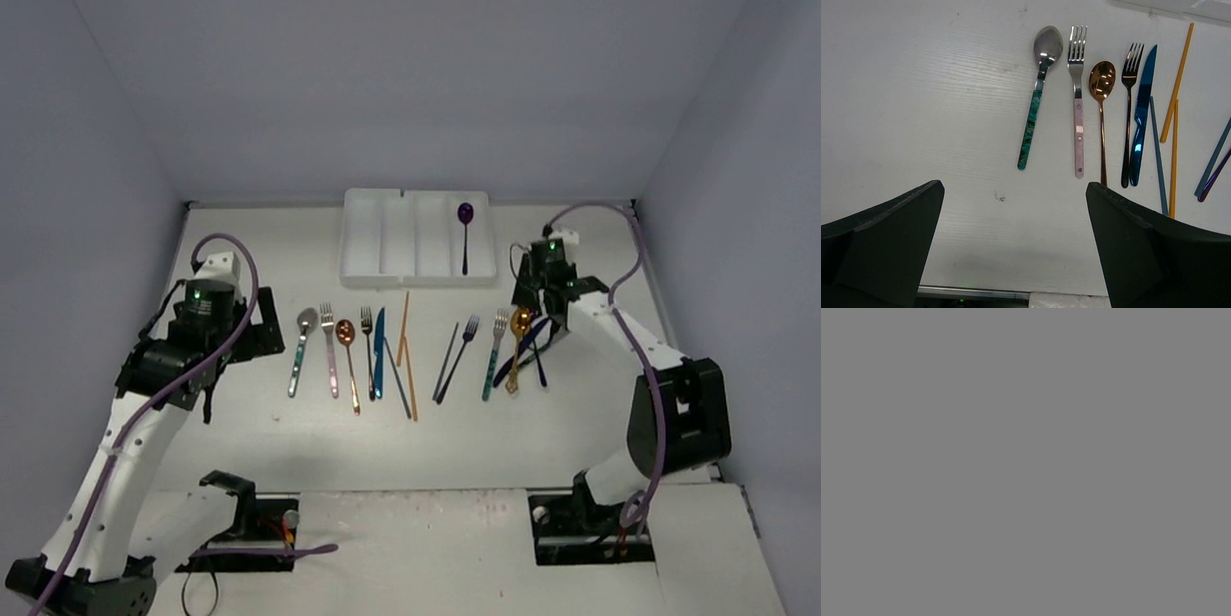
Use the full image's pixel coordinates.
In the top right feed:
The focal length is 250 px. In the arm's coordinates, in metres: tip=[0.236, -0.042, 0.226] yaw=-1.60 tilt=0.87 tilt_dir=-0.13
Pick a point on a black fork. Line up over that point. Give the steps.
Black fork: pixel (1129, 109)
Where the gripper would land: (1002, 167)
Gap right in the image ≈ 0.190 m
Gap up in the image ≈ 0.087 m
Image right, in the arm's axes = (cos(yaw), sin(yaw)) = (cos(-1.60), sin(-1.60)) = (-0.029, -1.000)
Image up, in the arm's axes = (-sin(yaw), cos(yaw)) = (1.000, -0.029)
Move = gap right · image right + gap up · image up = 0.190 · (-0.029, -1.000) + 0.087 · (1.000, -0.029) = (0.081, -0.193) m
New position = tip + move = (0.236, -0.042) + (0.081, -0.193) = (0.317, -0.235) m
Length of the move = √(0.081² + (-0.193)²) = 0.209 m
Already lined up (within 0.02 m)? 0.209 ≥ 0.02, so no
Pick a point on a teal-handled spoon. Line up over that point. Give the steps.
Teal-handled spoon: pixel (1039, 96)
Where the gripper would land: (1002, 167)
Gap right in the image ≈ 0.050 m
Gap up in the image ≈ 0.101 m
Image right, in the arm's axes = (cos(yaw), sin(yaw)) = (cos(-1.60), sin(-1.60)) = (-0.029, -1.000)
Image up, in the arm's axes = (-sin(yaw), cos(yaw)) = (1.000, -0.029)
Move = gap right · image right + gap up · image up = 0.050 · (-0.029, -1.000) + 0.101 · (1.000, -0.029) = (0.100, -0.053) m
New position = tip + move = (0.236, -0.042) + (0.100, -0.053) = (0.336, -0.095) m
Length of the move = √(0.100² + (-0.053)²) = 0.113 m
Already lined up (within 0.02 m)? 0.113 ≥ 0.02, so no
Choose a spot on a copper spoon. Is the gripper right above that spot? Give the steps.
Copper spoon: pixel (1100, 99)
Where the gripper would land: (1002, 167)
Gap right in the image ≈ 0.143 m
Gap up in the image ≈ 0.099 m
Image right, in the arm's axes = (cos(yaw), sin(yaw)) = (cos(-1.60), sin(-1.60)) = (-0.029, -1.000)
Image up, in the arm's axes = (-sin(yaw), cos(yaw)) = (1.000, -0.029)
Move = gap right · image right + gap up · image up = 0.143 · (-0.029, -1.000) + 0.099 · (1.000, -0.029) = (0.095, -0.146) m
New position = tip + move = (0.236, -0.042) + (0.095, -0.146) = (0.331, -0.188) m
Length of the move = √(0.095² + (-0.146)²) = 0.174 m
Lined up (within 0.02 m)? 0.174 ≥ 0.02, so no
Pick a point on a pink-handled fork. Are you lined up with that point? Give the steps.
Pink-handled fork: pixel (1078, 102)
Where the gripper would land: (1002, 167)
Gap right in the image ≈ 0.108 m
Gap up in the image ≈ 0.093 m
Image right, in the arm's axes = (cos(yaw), sin(yaw)) = (cos(-1.60), sin(-1.60)) = (-0.029, -1.000)
Image up, in the arm's axes = (-sin(yaw), cos(yaw)) = (1.000, -0.029)
Move = gap right · image right + gap up · image up = 0.108 · (-0.029, -1.000) + 0.093 · (1.000, -0.029) = (0.090, -0.111) m
New position = tip + move = (0.236, -0.042) + (0.090, -0.111) = (0.326, -0.153) m
Length of the move = √(0.090² + (-0.111)²) = 0.143 m
Lined up (within 0.02 m)? 0.143 ≥ 0.02, so no
